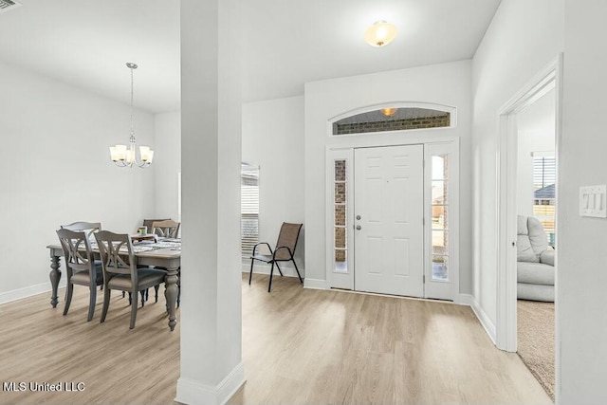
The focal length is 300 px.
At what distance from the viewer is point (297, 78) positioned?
414 cm

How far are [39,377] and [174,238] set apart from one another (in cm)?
223

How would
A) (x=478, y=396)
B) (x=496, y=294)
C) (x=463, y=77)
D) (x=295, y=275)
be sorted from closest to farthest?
(x=478, y=396) → (x=496, y=294) → (x=463, y=77) → (x=295, y=275)

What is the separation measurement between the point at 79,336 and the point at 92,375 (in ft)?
2.65

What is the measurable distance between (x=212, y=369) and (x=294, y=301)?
202 cm

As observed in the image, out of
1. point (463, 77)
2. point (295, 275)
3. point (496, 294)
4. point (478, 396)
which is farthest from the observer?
point (295, 275)

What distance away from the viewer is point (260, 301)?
3.73m

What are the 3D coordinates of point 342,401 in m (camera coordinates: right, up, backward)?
(0.25, -1.25, -1.86)

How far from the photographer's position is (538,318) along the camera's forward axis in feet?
10.4

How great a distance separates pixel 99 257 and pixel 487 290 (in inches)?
164

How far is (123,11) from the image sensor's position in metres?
2.68

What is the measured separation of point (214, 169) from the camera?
177cm

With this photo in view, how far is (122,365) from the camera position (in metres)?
2.25

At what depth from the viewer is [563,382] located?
1384 mm

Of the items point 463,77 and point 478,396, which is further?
point 463,77

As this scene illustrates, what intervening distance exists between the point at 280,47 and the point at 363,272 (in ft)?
9.85

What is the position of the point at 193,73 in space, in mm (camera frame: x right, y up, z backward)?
(-674, 787, -1810)

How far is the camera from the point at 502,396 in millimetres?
1898

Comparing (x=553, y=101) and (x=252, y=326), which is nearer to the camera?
(x=252, y=326)

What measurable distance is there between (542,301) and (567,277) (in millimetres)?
2989

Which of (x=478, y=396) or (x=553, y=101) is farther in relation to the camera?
(x=553, y=101)

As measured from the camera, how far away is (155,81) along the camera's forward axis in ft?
14.1

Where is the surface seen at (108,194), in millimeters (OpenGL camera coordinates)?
(-3287, 128, -5000)
